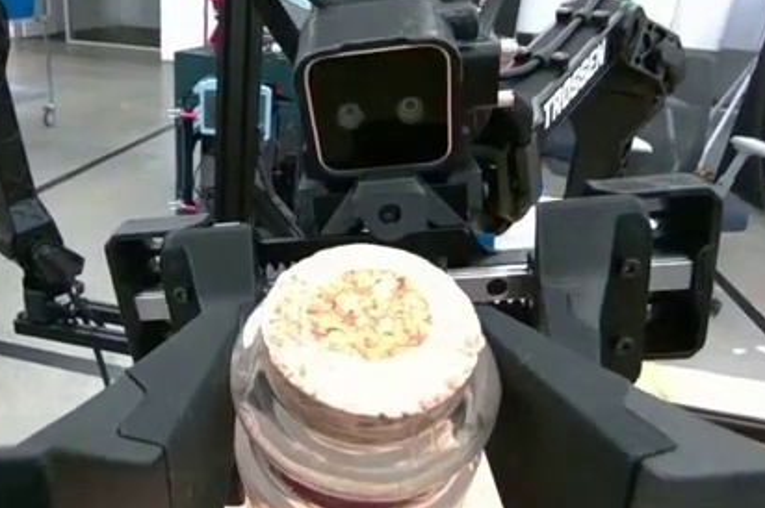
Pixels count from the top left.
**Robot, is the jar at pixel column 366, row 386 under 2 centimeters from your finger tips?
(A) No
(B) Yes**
A

